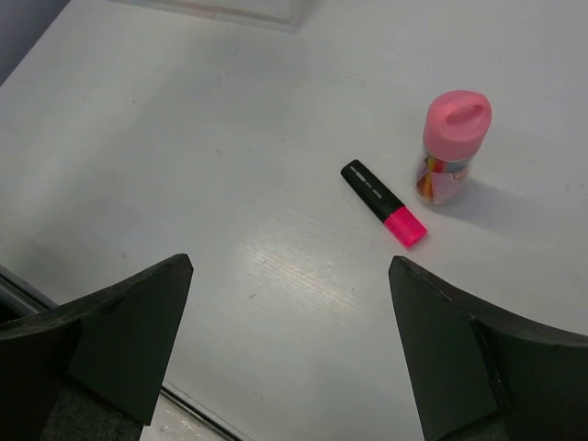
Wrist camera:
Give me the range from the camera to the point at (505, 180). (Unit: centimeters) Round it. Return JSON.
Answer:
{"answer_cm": 34}
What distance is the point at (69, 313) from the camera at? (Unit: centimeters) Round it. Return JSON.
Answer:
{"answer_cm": 9}
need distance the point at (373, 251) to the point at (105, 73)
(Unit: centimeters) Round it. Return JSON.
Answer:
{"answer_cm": 47}
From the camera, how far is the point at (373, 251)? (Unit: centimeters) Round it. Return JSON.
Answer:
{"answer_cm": 35}
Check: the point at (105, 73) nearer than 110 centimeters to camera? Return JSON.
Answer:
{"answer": true}
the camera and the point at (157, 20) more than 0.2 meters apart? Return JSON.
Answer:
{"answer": true}
